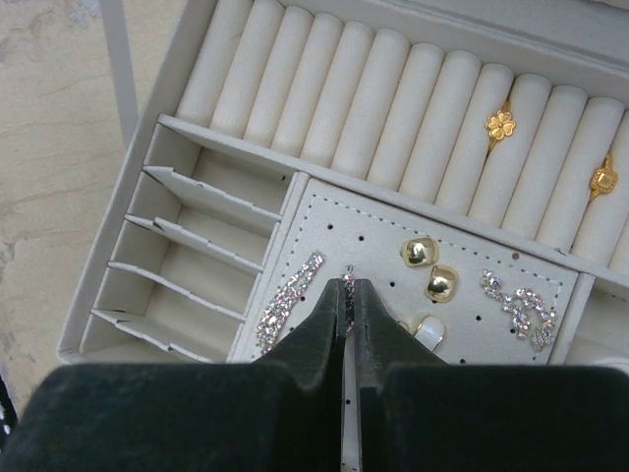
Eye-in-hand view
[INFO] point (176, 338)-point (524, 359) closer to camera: Point (524, 359)
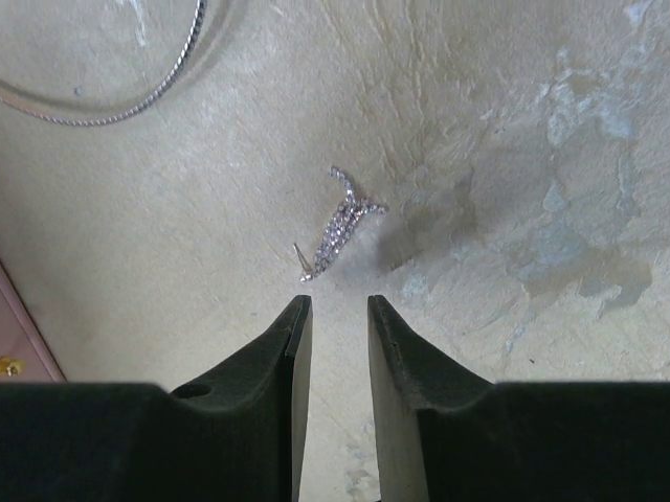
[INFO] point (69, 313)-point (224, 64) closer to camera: Point (224, 64)
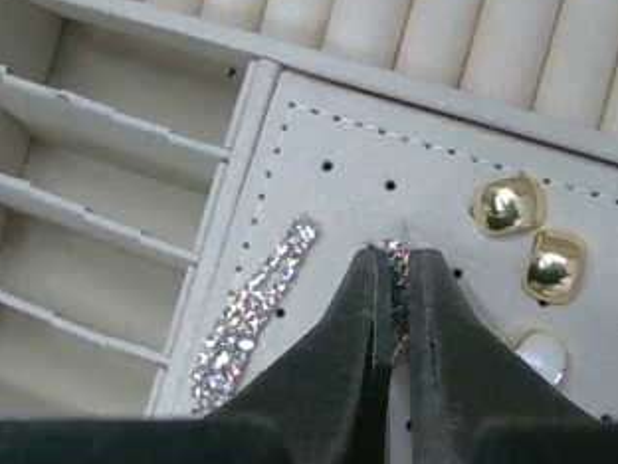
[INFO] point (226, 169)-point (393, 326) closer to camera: Point (393, 326)
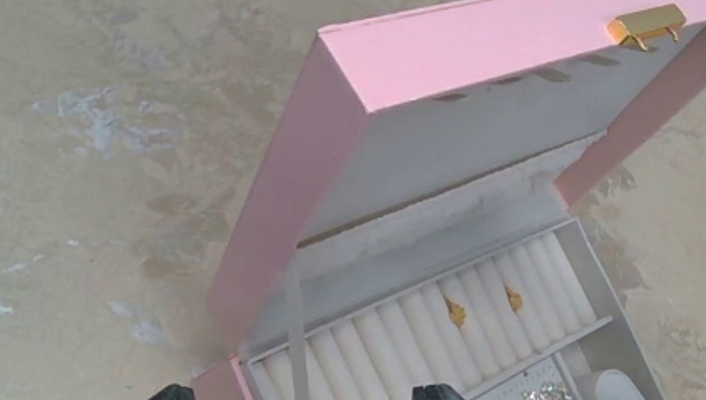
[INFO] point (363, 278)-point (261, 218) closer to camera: Point (261, 218)
